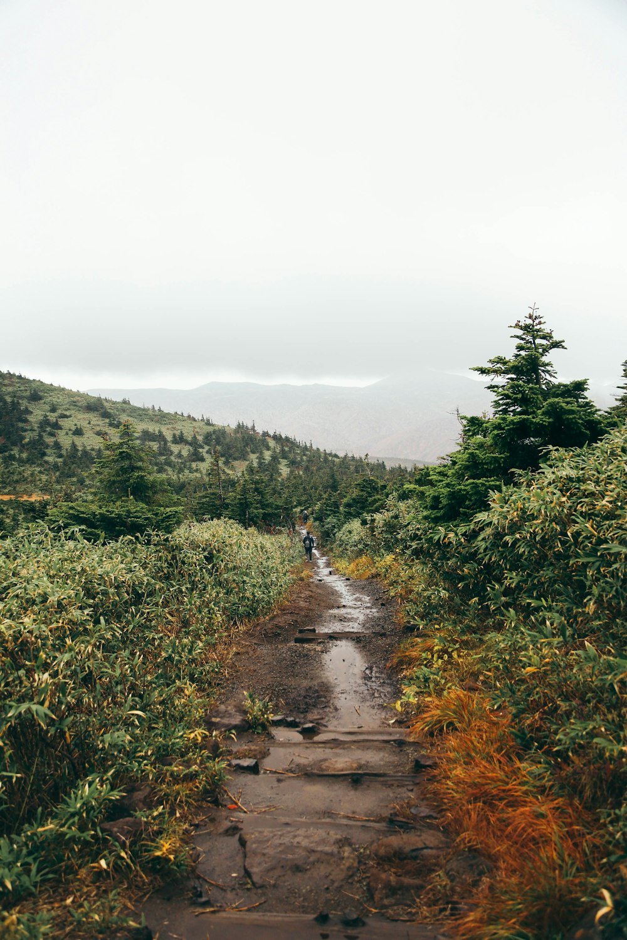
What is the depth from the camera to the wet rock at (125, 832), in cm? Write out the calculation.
Opposite edges: (102, 831), (143, 821)
Physical size parallel to the image plane ≈ 39.0 cm
Size in pixels = √((143 − 102)² + (831 − 821)²) = 42 px
Focal length ≈ 430 px
Depth = focal length × physical size ÷ size in pixels = 430 × 39.0 ÷ 42 = 399.3 cm
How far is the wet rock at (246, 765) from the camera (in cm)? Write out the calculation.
Opposite edges: (230, 763), (259, 767)
Physical size parallel to the image plane ≈ 36.6 cm
Size in pixels = √((259 − 230)² + (767 − 763)²) = 29 px
Depth = focal length × physical size ÷ size in pixels = 430 × 36.6 ÷ 29 = 542.7 cm
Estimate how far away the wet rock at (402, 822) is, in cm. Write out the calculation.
Opposite edges: (388, 818), (414, 828)
Physical size parallel to the image plane ≈ 27.7 cm
Size in pixels = √((414 − 388)² + (828 − 818)²) = 28 px
Depth = focal length × physical size ÷ size in pixels = 430 × 27.7 ÷ 28 = 425.4 cm
